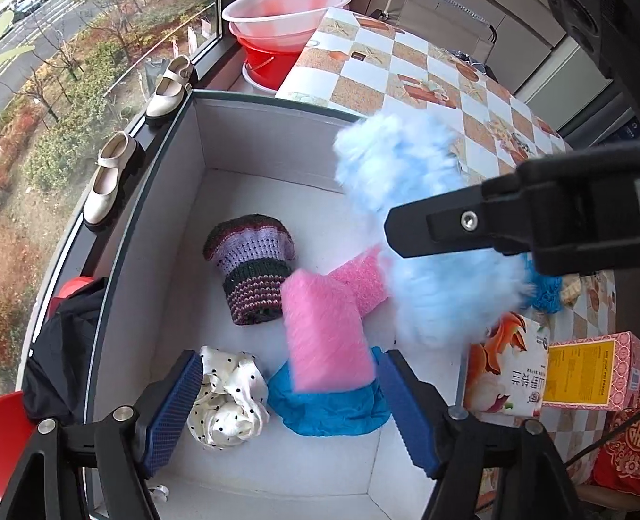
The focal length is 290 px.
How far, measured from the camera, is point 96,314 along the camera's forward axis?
0.334 meters

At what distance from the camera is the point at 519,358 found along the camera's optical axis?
7.85 inches

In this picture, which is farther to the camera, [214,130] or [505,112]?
[505,112]

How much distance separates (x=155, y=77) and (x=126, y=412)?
2.104 m

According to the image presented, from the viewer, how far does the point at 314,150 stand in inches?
8.79

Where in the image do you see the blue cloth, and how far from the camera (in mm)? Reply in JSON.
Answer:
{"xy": [326, 411], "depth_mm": 170}

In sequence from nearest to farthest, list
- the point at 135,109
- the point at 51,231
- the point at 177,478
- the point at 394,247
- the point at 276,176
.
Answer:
the point at 394,247 → the point at 177,478 → the point at 276,176 → the point at 51,231 → the point at 135,109

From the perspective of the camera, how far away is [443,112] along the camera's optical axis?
367 millimetres

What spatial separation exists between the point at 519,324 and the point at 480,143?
0.945 feet

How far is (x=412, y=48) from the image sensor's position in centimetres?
40.9

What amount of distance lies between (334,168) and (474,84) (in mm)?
425

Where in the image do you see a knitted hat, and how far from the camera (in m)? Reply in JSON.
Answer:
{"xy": [250, 264], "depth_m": 0.187}

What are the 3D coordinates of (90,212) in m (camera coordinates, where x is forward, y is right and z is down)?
(0.509, -0.521, -0.122)

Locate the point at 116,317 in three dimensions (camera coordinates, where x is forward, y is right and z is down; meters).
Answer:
(0.123, -0.106, 0.029)

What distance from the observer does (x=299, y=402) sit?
174 millimetres

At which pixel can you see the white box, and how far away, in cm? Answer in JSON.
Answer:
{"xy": [184, 203], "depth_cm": 21.5}

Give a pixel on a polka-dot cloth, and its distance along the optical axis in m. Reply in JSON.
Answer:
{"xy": [229, 401], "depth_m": 0.158}

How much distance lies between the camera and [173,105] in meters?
0.650

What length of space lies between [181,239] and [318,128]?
0.144 m

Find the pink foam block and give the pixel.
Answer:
(324, 335)

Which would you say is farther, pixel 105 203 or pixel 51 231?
pixel 51 231

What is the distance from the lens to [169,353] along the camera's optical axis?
0.649 ft
